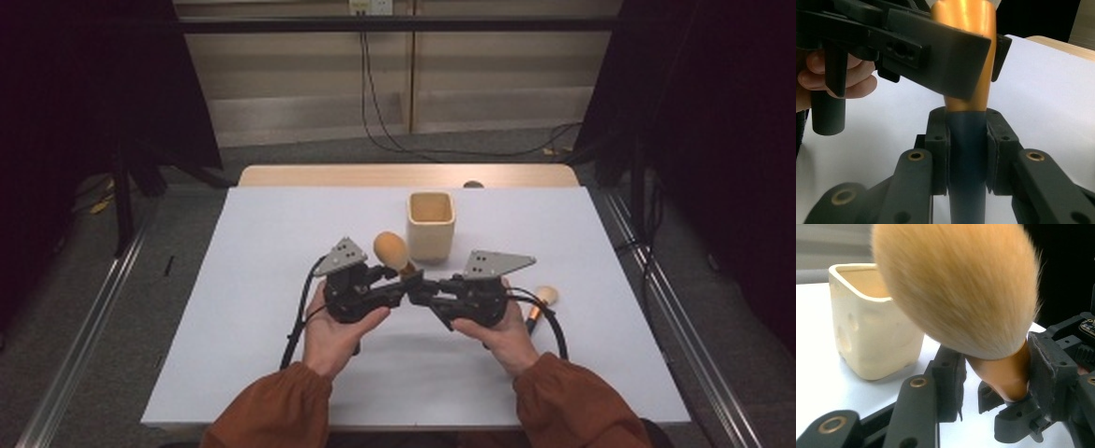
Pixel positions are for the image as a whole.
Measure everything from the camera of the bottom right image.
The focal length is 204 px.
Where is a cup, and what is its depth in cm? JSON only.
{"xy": [871, 336], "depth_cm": 19.3}
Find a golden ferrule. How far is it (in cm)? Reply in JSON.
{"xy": [1002, 373], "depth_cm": 10.1}
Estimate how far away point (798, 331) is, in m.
0.261
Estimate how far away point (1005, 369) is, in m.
0.100
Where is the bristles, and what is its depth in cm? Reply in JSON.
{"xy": [965, 284], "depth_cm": 5.3}
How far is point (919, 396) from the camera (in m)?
0.064
